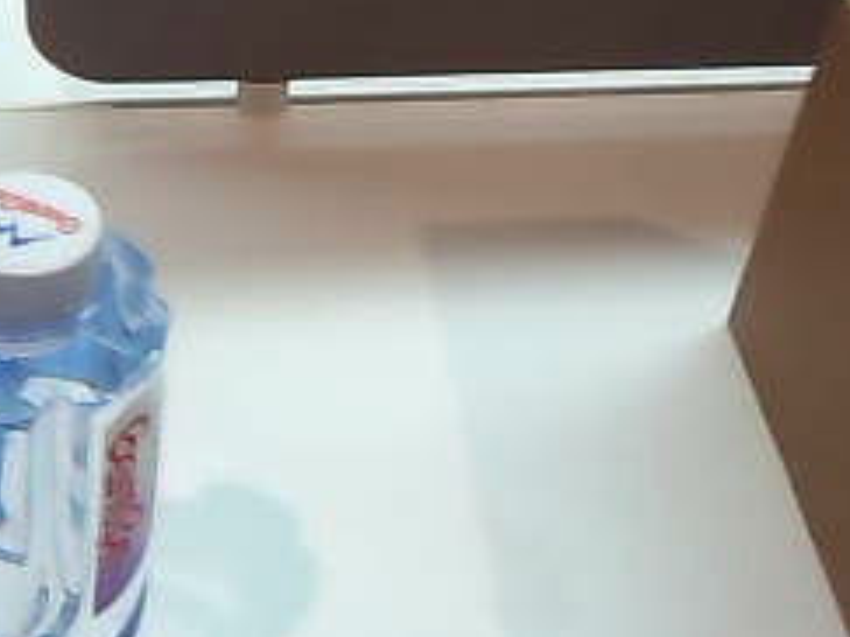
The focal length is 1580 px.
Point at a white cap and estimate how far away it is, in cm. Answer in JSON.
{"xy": [22, 232], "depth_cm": 32.7}
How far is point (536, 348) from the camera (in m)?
0.64
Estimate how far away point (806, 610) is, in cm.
57.1
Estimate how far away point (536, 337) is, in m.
0.65
